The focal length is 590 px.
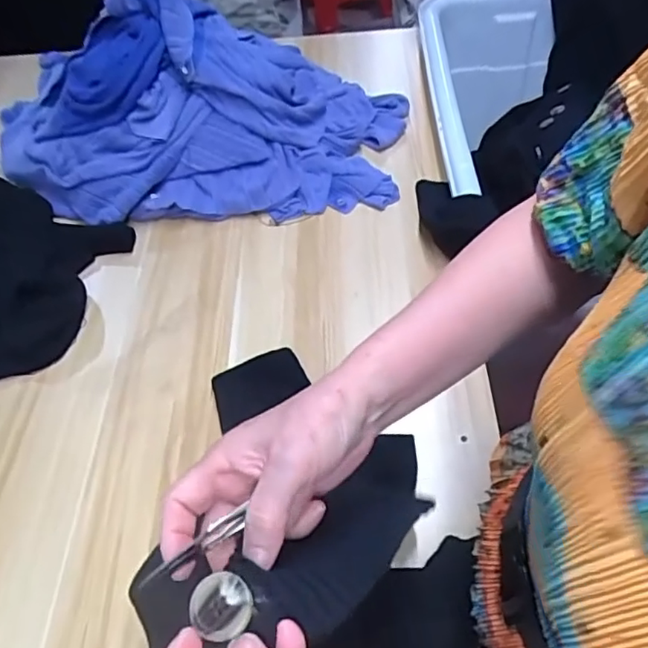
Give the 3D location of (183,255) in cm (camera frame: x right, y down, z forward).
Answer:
(-20.2, -9.8, 84.4)

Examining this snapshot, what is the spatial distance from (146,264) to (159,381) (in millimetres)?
210

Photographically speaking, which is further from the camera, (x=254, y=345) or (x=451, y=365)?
(x=254, y=345)

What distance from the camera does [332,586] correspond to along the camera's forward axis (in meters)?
0.27

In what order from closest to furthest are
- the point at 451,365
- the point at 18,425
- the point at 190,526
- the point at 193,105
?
the point at 190,526
the point at 451,365
the point at 18,425
the point at 193,105

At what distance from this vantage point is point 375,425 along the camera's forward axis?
0.33m

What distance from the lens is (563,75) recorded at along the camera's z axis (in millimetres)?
1100

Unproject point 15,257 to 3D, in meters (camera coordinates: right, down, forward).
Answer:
(-0.386, -0.083, 0.738)

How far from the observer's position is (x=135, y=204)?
33.98 inches

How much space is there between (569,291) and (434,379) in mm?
101

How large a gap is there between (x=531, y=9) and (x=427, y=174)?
474 mm

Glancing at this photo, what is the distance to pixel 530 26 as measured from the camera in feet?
3.67

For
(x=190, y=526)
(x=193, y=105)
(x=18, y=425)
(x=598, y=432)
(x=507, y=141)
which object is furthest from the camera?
(x=507, y=141)

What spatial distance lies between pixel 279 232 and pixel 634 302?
0.67 m

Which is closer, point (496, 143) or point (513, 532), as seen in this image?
point (513, 532)

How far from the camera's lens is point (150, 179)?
844 mm

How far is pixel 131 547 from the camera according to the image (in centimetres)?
57.7

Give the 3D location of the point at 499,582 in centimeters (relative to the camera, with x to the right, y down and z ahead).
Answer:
(11.4, 16.9, 38.2)

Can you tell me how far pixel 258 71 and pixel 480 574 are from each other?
0.75 meters

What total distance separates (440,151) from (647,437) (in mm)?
782

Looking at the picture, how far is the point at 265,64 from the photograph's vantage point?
2.921 ft

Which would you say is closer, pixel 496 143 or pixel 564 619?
pixel 564 619

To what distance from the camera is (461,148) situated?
82.4 centimetres
